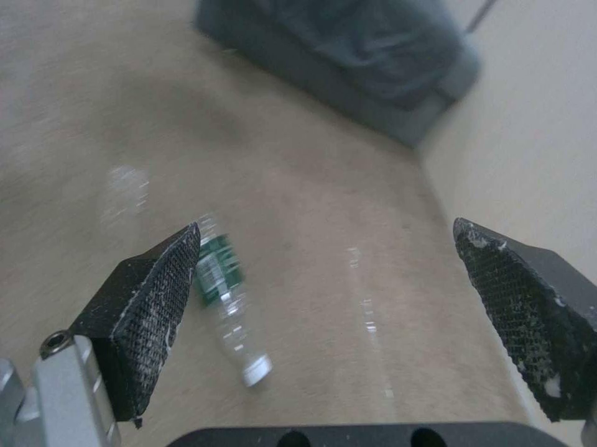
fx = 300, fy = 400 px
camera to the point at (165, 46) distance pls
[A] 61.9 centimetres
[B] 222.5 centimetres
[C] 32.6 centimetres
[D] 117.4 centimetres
[A]
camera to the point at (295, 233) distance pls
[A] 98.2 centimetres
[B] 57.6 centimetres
[B]
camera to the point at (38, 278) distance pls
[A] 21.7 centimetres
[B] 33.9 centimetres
[B]
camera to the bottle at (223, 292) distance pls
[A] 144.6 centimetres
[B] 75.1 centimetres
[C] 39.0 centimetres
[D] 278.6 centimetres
[C]
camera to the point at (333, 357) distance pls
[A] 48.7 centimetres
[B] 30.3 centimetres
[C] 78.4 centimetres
[A]
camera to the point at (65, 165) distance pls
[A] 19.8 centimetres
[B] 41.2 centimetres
[B]
